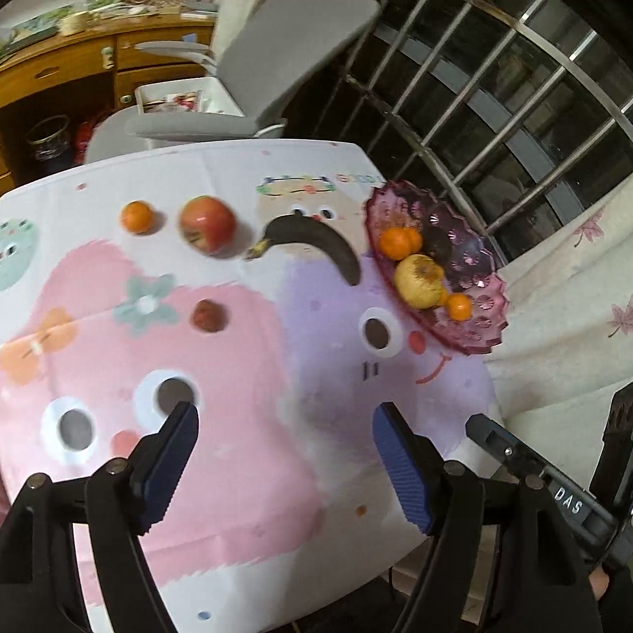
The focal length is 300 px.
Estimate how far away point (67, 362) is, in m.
0.251
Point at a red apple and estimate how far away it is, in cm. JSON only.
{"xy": [207, 230], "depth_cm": 28.8}
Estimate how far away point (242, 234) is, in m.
0.358
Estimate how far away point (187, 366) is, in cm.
28.8
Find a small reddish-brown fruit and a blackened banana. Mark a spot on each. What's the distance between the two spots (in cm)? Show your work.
Small reddish-brown fruit: pixel (209, 317), depth ≈ 28.6 cm
Blackened banana: pixel (313, 239), depth ≈ 36.6 cm
Offset across the image ≈ 15.1 cm
Depth offset = 36.6 − 28.6 = 8.0 cm
Distance = √(offset across the image² + depth offset²) = √(15.1² + 8.0²) = 17.1 cm
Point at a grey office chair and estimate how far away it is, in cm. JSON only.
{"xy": [235, 98], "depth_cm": 59.8}
